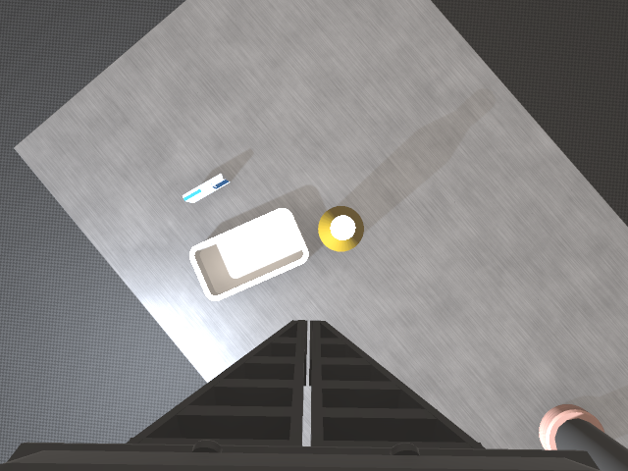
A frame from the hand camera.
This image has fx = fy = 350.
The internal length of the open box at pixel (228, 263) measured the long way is 155 mm.
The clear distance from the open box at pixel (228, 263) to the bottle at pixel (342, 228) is 24 mm.
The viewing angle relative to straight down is 1°.
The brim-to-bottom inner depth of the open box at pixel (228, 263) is 23 mm.
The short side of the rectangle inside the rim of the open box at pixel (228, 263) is 76 mm.
